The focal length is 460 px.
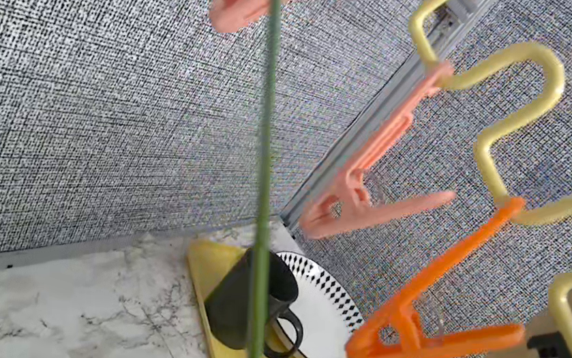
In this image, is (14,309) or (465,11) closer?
(14,309)

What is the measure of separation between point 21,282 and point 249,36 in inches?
13.31

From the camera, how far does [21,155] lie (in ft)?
1.325

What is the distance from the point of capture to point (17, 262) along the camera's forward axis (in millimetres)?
454

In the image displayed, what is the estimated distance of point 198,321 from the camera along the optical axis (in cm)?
55.7

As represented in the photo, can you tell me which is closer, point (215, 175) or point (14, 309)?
point (14, 309)

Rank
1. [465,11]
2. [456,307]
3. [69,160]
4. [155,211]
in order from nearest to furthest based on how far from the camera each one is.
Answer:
[69,160]
[155,211]
[465,11]
[456,307]

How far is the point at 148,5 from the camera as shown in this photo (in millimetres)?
390

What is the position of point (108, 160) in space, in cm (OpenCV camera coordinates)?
(-20.0, -1.9, 49.0)

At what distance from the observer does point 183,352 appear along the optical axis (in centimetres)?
50.8

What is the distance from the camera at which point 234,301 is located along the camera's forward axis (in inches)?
21.05

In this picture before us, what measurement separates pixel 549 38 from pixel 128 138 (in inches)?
24.82

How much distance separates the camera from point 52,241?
19.72 inches

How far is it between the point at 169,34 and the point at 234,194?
0.347 m

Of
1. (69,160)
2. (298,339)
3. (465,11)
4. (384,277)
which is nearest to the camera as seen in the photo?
(69,160)

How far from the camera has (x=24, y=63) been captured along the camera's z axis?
0.347 metres

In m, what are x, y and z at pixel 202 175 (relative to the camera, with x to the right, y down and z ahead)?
(-0.121, -0.004, 0.636)

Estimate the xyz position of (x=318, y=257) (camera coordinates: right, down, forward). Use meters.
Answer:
(0.058, 0.143, 0.909)

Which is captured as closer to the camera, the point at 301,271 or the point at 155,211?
the point at 155,211

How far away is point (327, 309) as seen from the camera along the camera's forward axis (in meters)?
0.718

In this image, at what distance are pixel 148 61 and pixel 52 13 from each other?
110mm

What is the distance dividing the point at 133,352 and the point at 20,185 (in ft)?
0.646

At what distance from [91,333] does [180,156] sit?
0.224 metres
